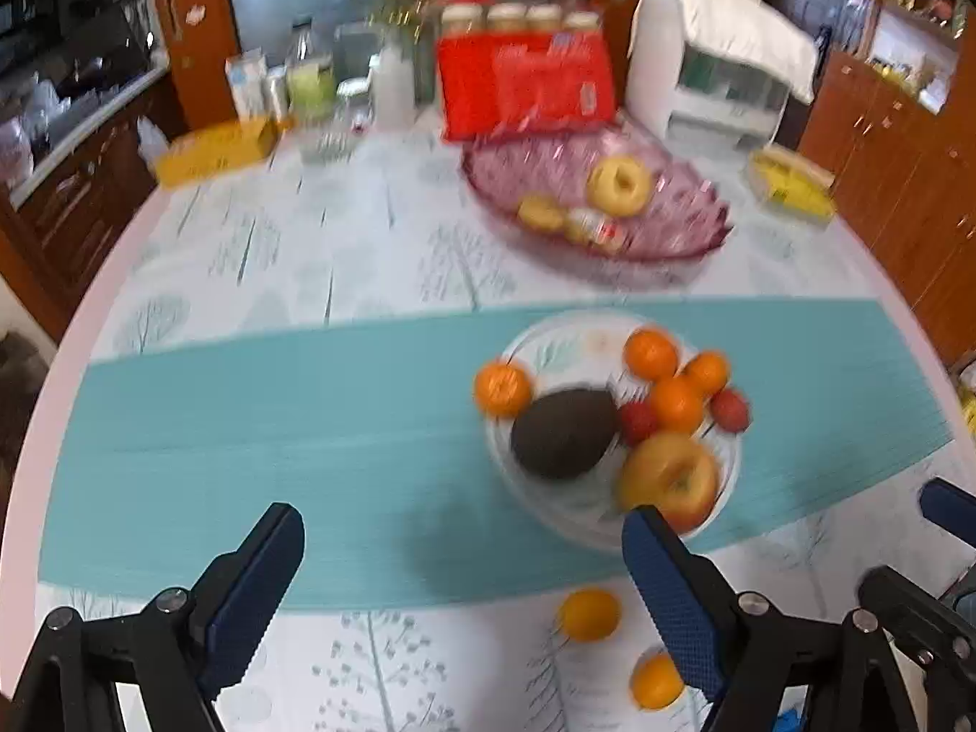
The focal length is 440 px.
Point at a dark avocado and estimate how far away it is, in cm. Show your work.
Pixel: (566, 430)
Endpoints: (557, 391), (573, 478)
Size in pixels = sqrt((573 - 557)**2 + (478 - 391)**2) = 88 px
Physical size ~ 5.4 cm
Depth = focal length * physical size / size in pixels = 440 * 5.4 / 88 = 27.0 cm
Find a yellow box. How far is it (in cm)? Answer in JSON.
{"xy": [201, 153], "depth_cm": 50.9}
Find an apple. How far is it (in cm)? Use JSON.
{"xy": [670, 473], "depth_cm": 23.3}
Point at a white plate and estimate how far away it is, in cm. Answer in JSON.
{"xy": [570, 349], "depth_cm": 35.1}
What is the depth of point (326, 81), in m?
0.531
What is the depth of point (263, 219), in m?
0.461
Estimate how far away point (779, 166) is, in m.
0.471
